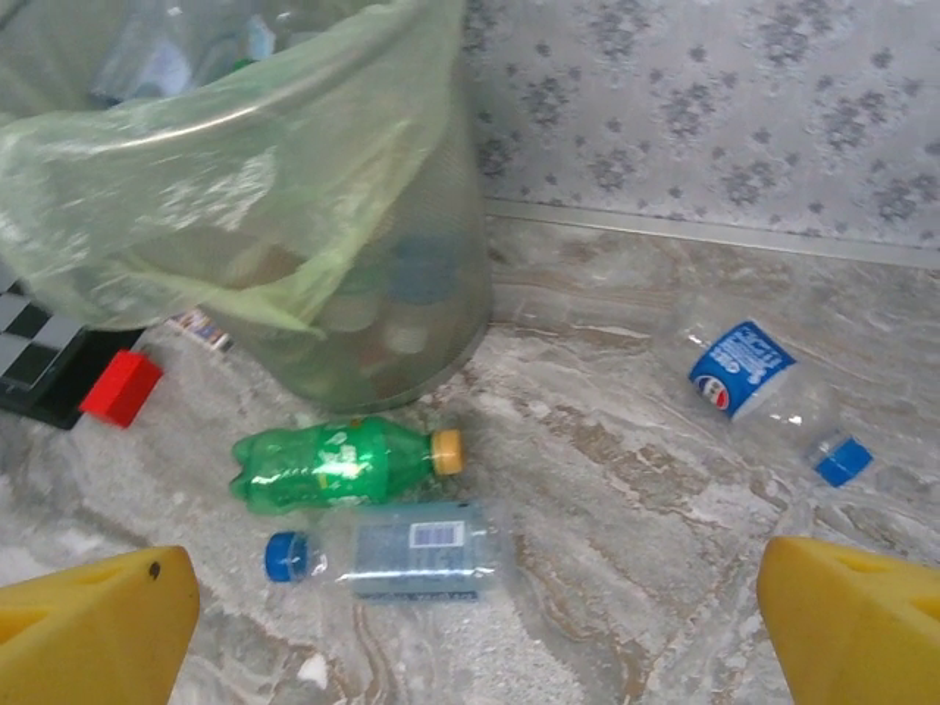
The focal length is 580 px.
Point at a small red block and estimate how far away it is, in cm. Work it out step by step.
Pixel: (125, 385)
Opposite edges: (102, 419), (144, 355)
Span in the image = sqrt((144 - 102)^2 + (419 - 355)^2) = 77 px
Actual span ≈ 6.2 cm
Distance from the camera = focal length * actual span / span in the image = 580 * 6.2 / 77 = 46.7 cm
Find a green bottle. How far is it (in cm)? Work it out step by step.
Pixel: (363, 461)
Opposite edges: (240, 474), (460, 451)
Span in the image = sqrt((460 - 240)^2 + (474 - 451)^2) = 221 px
Actual span ≈ 15.4 cm
Distance from the camera = focal length * actual span / span in the image = 580 * 15.4 / 221 = 40.4 cm
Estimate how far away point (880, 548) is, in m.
0.350
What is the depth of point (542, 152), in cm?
53.0
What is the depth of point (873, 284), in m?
0.452
